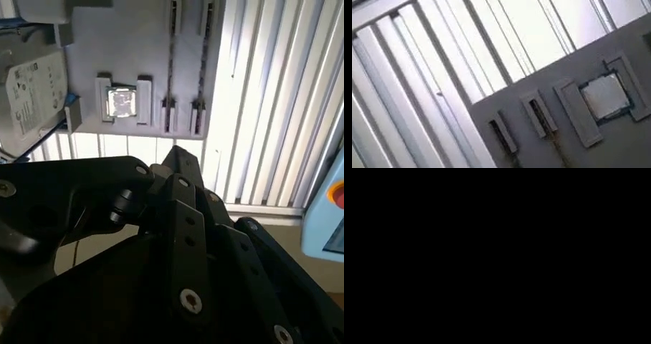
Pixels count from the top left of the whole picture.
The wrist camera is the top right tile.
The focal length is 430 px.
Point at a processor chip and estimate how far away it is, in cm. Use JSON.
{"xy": [608, 100], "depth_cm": 35.2}
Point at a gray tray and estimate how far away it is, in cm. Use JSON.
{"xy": [631, 167], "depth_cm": 36.3}
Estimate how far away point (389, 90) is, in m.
0.36
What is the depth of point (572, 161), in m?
0.36
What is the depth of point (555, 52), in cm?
36.5
